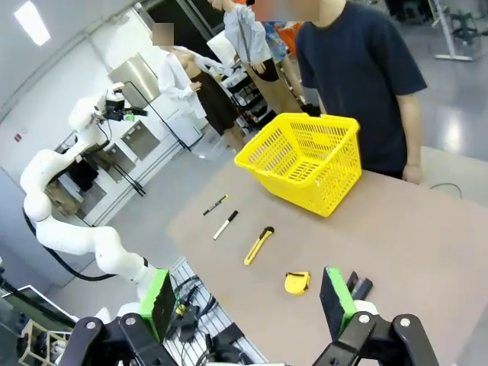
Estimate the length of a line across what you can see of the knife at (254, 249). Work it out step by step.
Actual span ≈ 14.5 cm
Opposite edges: (244, 263), (272, 226)
Span in the image = √((272 − 244)² + (263 − 226)²) = 46 px
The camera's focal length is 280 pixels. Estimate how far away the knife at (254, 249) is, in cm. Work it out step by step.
Distance from the camera = focal length × actual span / span in the image = 280 × 14.5 / 46 = 88.3 cm
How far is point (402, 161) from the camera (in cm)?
86.5
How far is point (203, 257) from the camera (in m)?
0.96
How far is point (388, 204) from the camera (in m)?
0.68
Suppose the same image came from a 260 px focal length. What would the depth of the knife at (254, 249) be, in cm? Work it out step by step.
Distance from the camera = focal length × actual span / span in the image = 260 × 14.5 / 46 = 82.0 cm
